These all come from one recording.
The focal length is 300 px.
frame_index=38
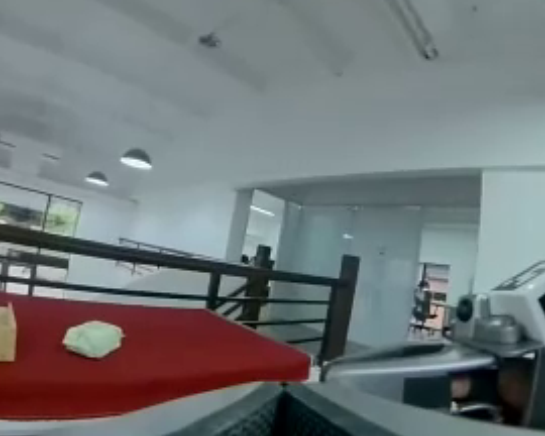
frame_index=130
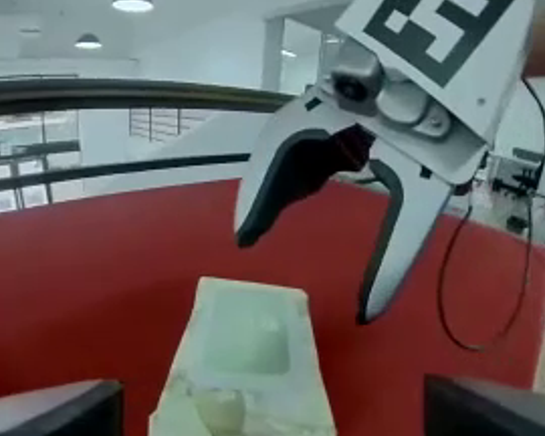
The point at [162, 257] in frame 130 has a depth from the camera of 1.5ft.
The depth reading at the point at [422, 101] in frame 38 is 9.4ft.
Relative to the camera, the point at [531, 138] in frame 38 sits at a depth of 6.7ft.
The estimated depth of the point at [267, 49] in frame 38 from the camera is 12.2ft.
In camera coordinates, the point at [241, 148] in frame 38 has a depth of 16.3ft.
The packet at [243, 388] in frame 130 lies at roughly 0.6ft from the camera.
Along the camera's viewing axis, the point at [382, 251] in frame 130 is 0.5ft out.
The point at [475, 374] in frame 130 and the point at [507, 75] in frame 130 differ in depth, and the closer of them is the point at [507, 75] in frame 130.
